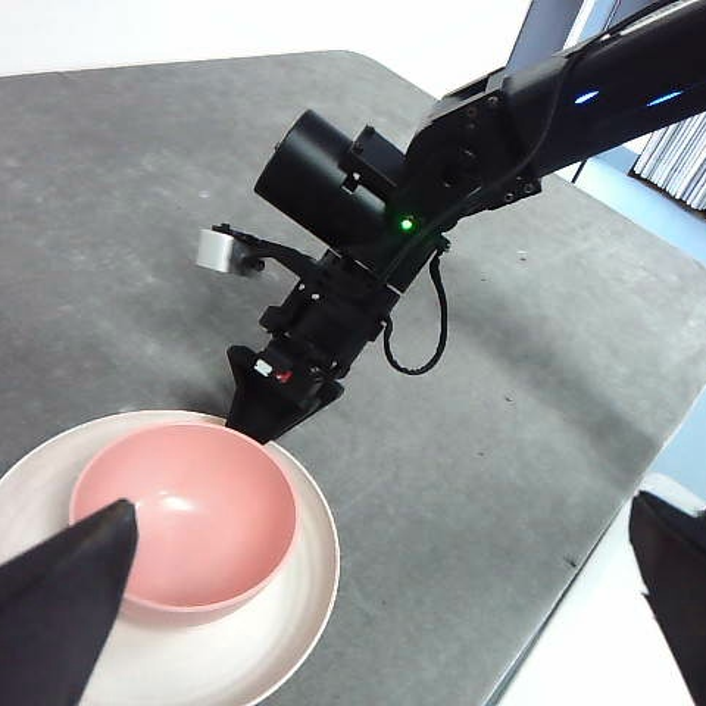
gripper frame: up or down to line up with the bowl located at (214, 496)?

down

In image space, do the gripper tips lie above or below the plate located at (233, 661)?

above

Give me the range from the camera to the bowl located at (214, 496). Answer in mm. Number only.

415

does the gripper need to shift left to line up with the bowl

yes

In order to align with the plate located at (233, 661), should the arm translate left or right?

left

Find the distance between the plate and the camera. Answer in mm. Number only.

367

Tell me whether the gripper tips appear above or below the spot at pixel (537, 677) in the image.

above

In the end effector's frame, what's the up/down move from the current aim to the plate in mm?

down: 215

